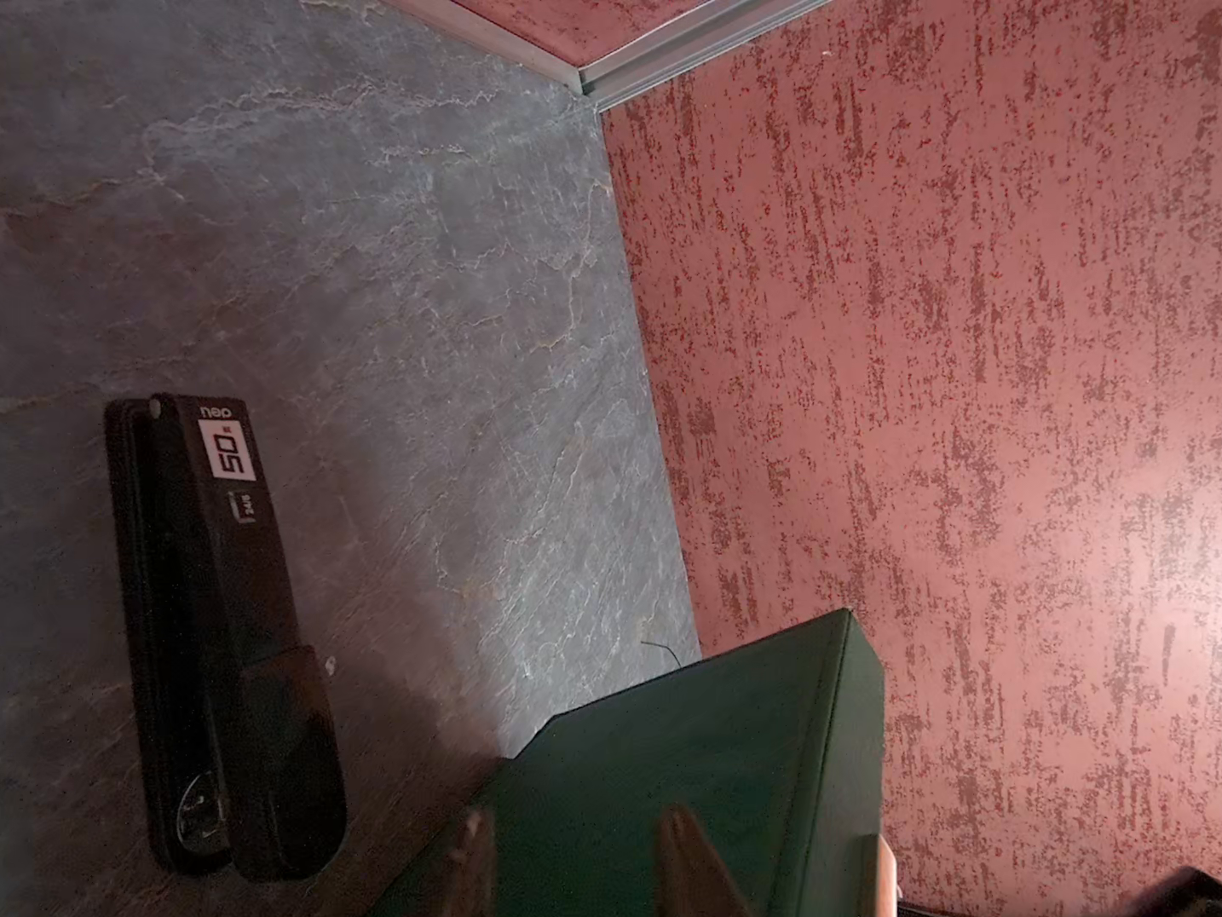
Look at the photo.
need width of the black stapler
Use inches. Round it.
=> 2
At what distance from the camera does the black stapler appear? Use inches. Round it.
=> 7
